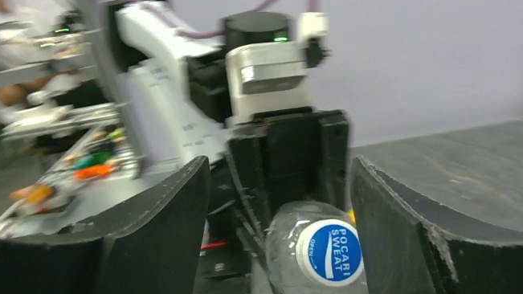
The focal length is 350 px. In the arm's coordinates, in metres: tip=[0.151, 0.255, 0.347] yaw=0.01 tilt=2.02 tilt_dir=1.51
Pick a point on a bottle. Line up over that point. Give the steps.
Bottle: pixel (314, 257)
Spot straight below the gripper: (294, 241)
Gap right in the picture ≈ 0.009 m
Gap up in the picture ≈ -0.016 m
Picture right, in the arm's axes = (cos(yaw), sin(yaw)) = (cos(0.01), sin(0.01)) = (1.000, 0.010)
Picture up, in the arm's axes = (-sin(yaw), cos(yaw)) = (-0.010, 1.000)
Move = gap right × picture right + gap up × picture up = 0.009 × (1.000, 0.010) + (-0.016) × (-0.010, 1.000) = (0.009, -0.016) m
Goal = tip + move = (0.151, 0.255) + (0.009, -0.016) = (0.160, 0.239) m
Length of the move = √(0.009² + (-0.016)²) = 0.018 m
Lined up already (within 0.02 m)? 0.018 < 0.02, so yes
